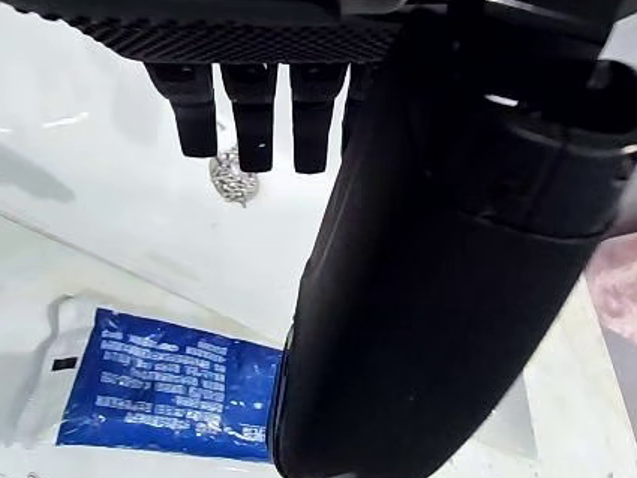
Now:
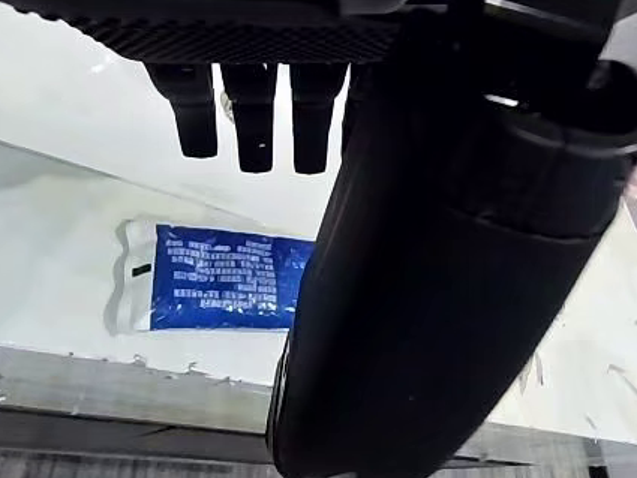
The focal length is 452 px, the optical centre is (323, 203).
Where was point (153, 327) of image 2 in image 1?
[60, 441]
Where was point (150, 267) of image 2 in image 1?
[76, 362]
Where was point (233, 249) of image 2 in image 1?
[181, 350]
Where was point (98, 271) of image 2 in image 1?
[11, 358]
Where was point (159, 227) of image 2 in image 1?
[100, 311]
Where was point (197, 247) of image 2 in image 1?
[138, 343]
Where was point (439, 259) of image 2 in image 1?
on the gripper
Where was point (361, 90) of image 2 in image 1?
on the gripper
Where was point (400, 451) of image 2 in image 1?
on the gripper
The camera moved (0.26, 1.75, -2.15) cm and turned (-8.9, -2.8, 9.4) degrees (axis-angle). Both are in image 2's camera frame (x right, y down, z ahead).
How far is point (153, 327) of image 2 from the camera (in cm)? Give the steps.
In image 1: (60, 441)
Lens distortion: small
With the camera's turn undone = (60, 441) rotated by (8.9, 2.8, -9.4) degrees = (138, 387)
Disparity in y = 387 - 327 = 60 px
Pixels from centre = 387 - 203 = 184 px
Depth = (focal length * move down - pixels from centre * move ahead) / disparity = (452 * 1.75 - 184 * (-2.15)) / 60 = (791 - (-395.6)) / 60 = 1186.6 / 60 = 19.8 cm
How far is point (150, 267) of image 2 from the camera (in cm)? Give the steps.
In image 1: (76, 362)
Lens distortion: small
With the camera's turn undone = (76, 362) rotated by (8.9, 2.8, -9.4) degrees = (136, 317)
Disparity in y = 317 - 267 = 50 px
Pixels from centre = 317 - 203 = 114 px
Depth = (focal length * move down - pixels from centre * move ahead) / disparity = (452 * 1.75 - 114 * (-2.15)) / 50 = (791 - (-245.1)) / 50 = 1036.1 / 50 = 20.7 cm
